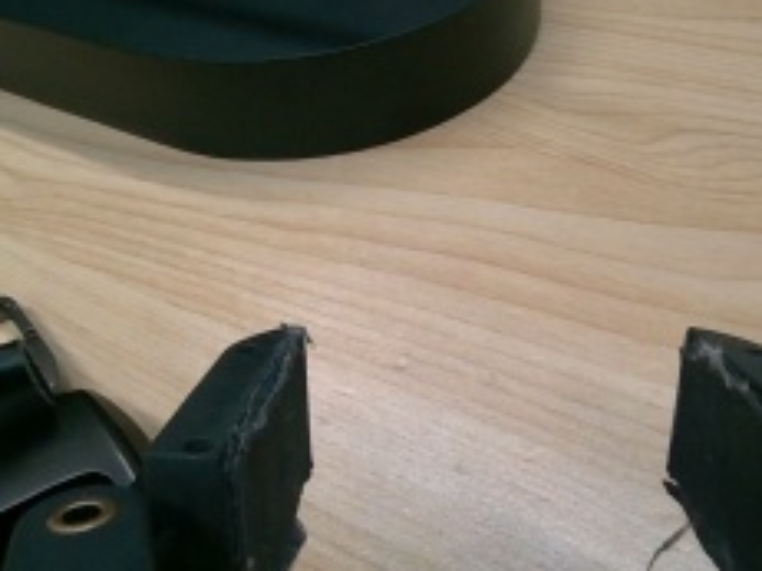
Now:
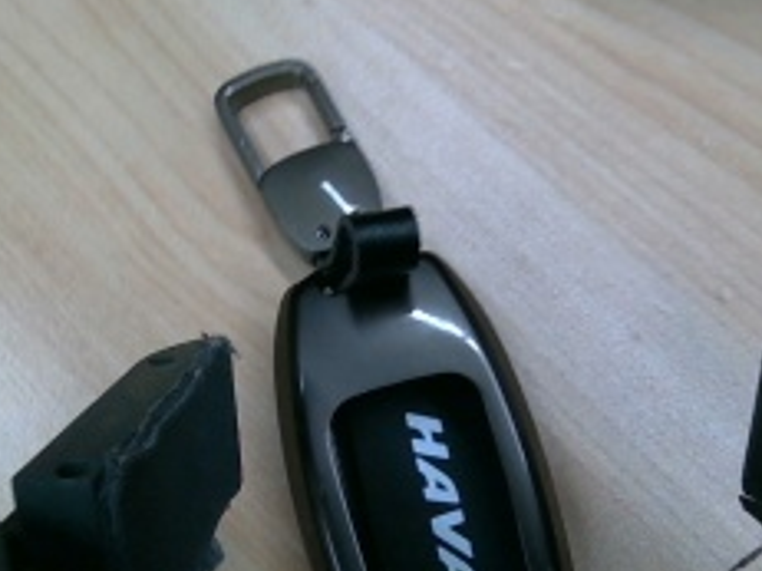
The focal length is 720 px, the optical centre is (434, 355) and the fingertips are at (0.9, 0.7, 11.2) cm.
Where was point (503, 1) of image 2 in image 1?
[182, 216]
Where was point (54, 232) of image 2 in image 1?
out of view
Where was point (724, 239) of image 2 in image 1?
[393, 322]
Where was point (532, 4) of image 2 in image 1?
[207, 212]
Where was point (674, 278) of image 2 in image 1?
[352, 364]
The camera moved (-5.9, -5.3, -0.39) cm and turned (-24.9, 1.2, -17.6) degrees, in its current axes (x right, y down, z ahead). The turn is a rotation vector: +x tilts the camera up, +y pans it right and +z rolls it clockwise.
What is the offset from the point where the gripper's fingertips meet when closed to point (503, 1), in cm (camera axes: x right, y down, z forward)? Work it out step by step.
In image 1: (182, 216)
Lens distortion: small
Without the rotation = (182, 216) rotated by (24.9, -1.2, 17.6) degrees = (226, -263)
Parallax in x = 226 - 503 = -277 px
Pixels from centre = 226 - 434 = -208 px
Depth = (focal length × move right - pixels from centre × move ahead) / parallax = (720 × (-5.9) - (-208) × (-0.39)) / (-277) = (-4248 - 81.12) / (-277) = -4329.12 / (-277) = 15.6 cm
Right of the camera = (x - centre x) × depth / focal length = (503 - 434) × 15.6 / 720 = 1.5 cm
Down from the camera = (y - centre y) × depth / focal length = (1 - 355) × 15.6 / 720 = -7.7 cm
From the fingertips = (right, down, depth) - fingertips = (1.5, -7.7, 15.6) - (0.9, 0.7, 11.2) = (0.6, -8.4, 4.4) cm
If I closed now, would that point be between the fingertips? no
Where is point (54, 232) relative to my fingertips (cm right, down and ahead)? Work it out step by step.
In image 1: out of view, so can't triangulate
Depth by eye ≈ 13.6 cm
Right of the camera = (x - centre x) × depth / focal length = (54 - 434) × 13.6 / 720 = -7.2 cm
Down from the camera = (y - centre y) × depth / focal length = (232 - 355) × 13.6 / 720 = -2.3 cm
From the fingertips = (right, down, depth) - fingertips = (-7.2, -2.3, 13.6) - (0.9, 0.7, 11.2) = (-8.1, -3.0, 2.4) cm
If I closed now, would that point be between the fingertips? no
